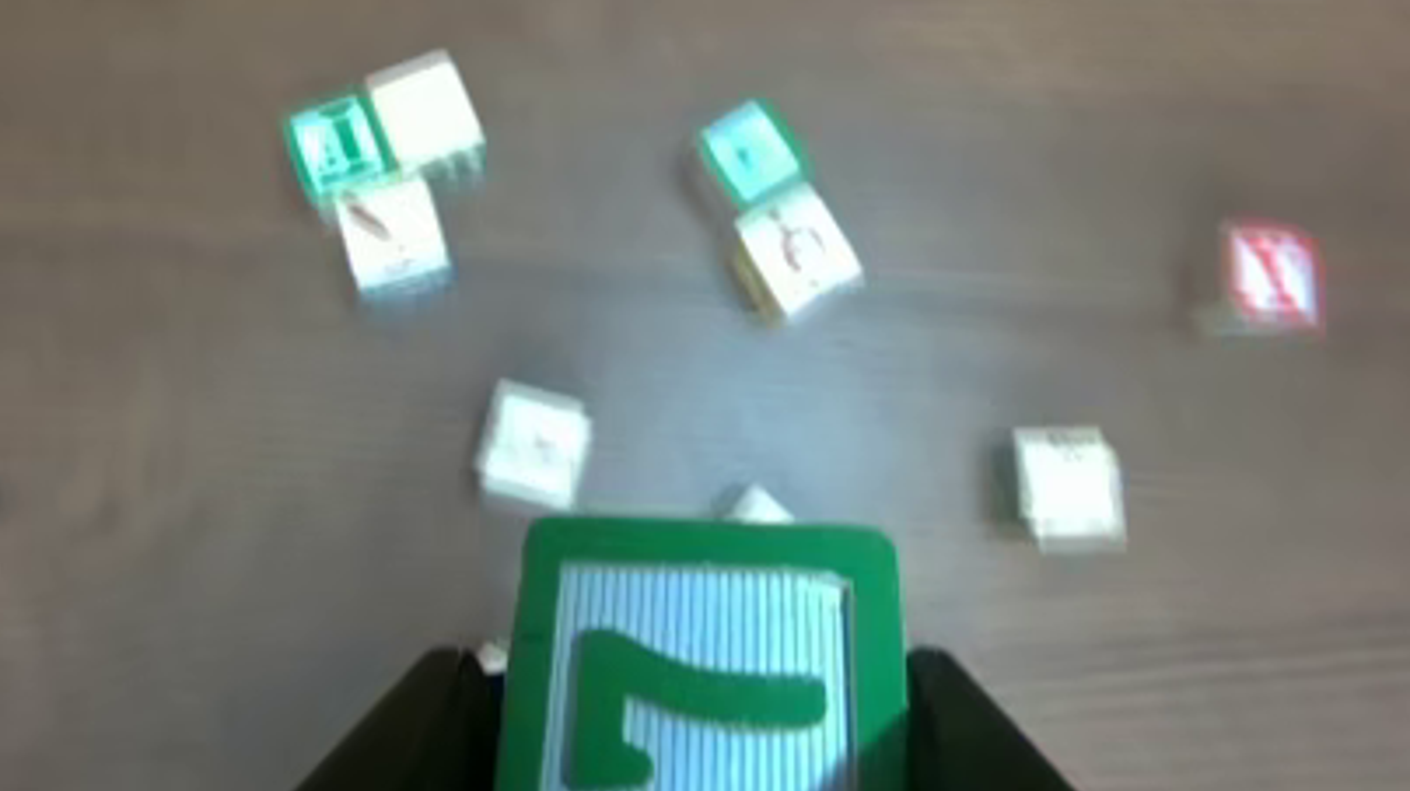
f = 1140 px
the green-faced cube at (750,155) width across (millimeters)	35
the small pale cube at (540,428) physical width (millimeters)	32
the green-faced cube at (750,155) camera range (millimeters)	383
depth to the small pale cube at (540,428) (millimeters)	361
